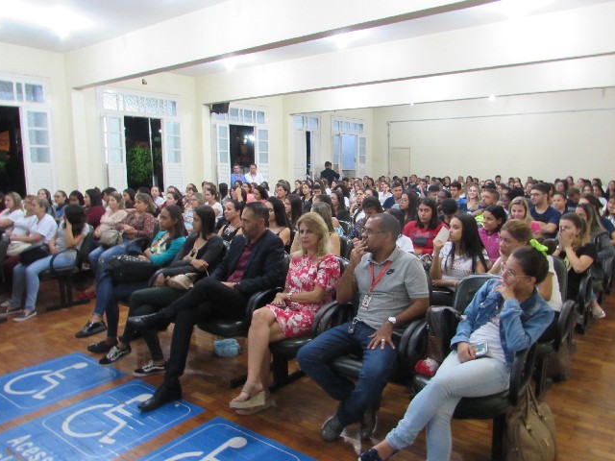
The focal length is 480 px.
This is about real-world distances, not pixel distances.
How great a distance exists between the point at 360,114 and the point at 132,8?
10958 mm

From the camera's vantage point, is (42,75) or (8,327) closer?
(8,327)

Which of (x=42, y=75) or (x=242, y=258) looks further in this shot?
(x=42, y=75)

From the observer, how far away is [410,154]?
52.7ft

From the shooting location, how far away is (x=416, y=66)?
7.23 m

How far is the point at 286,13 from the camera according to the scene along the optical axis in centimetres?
509

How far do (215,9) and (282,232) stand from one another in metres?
3.28

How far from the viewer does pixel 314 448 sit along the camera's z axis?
254cm

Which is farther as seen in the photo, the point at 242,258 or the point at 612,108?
the point at 612,108

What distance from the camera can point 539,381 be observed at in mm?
2920

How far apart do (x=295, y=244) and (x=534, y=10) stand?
4.75m

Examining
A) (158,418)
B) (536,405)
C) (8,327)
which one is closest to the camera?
(536,405)

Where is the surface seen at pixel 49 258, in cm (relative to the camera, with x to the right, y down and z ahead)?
(-266, 29, 493)

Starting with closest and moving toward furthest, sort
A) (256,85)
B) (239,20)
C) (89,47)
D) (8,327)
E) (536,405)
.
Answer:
(536,405)
(8,327)
(239,20)
(89,47)
(256,85)

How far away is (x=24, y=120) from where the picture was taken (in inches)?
314

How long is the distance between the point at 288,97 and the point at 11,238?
8.79 metres

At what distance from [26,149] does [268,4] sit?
17.3 ft

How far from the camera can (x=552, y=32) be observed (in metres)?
6.00

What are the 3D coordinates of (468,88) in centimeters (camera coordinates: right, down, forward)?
(319, -281, 946)

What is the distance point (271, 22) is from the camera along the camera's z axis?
5.25 metres

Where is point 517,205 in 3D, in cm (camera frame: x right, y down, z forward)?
(174, -21, 396)

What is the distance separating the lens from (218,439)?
2621 millimetres

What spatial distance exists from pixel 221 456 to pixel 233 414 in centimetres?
44
